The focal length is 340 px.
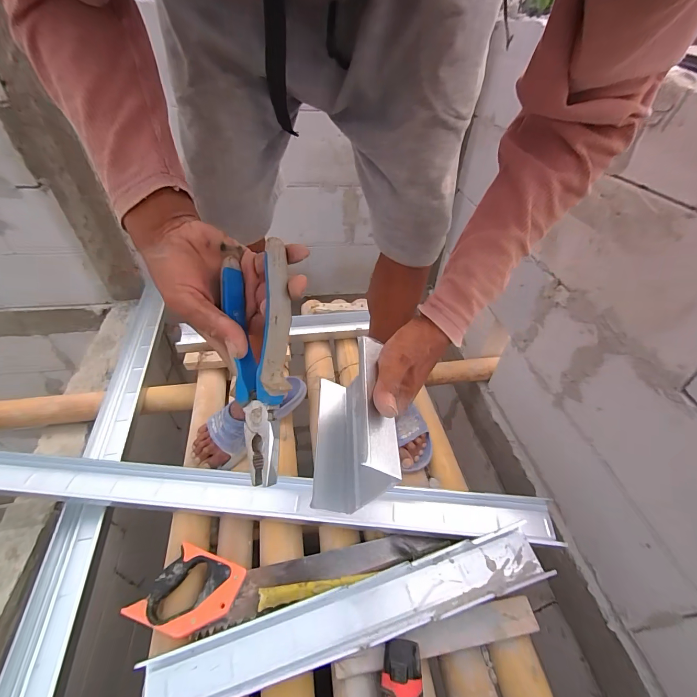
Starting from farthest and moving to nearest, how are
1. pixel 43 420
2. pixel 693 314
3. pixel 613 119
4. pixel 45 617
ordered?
pixel 43 420 > pixel 45 617 > pixel 693 314 > pixel 613 119

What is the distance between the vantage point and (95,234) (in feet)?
3.498

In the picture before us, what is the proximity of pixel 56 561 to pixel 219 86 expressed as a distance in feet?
2.572

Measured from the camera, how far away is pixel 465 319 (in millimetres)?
334

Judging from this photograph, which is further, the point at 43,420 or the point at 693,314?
the point at 43,420

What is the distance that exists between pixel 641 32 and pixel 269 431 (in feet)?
1.102

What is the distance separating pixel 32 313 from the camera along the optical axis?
121.8cm

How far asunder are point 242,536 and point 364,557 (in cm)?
22.4

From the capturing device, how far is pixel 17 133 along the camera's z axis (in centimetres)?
90.2

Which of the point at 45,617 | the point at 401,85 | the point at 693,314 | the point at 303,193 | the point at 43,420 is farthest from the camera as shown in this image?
the point at 303,193

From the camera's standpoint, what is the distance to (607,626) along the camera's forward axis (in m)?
0.618

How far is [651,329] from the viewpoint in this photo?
537 mm

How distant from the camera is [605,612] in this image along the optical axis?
0.625m

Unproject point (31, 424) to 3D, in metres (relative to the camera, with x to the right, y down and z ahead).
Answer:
(-0.779, 0.189, 0.834)

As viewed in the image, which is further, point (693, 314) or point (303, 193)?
point (303, 193)

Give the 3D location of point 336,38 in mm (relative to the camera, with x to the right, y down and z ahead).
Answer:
(-14, -344, 392)

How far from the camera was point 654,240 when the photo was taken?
0.530 m

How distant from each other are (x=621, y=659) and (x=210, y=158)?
40.45 inches

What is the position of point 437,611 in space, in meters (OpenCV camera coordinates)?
(0.130, 0.388, 0.487)

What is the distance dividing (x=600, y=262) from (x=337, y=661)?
0.770m

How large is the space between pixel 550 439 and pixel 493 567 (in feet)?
1.172

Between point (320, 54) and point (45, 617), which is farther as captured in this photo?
point (45, 617)

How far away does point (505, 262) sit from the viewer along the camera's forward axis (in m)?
0.321
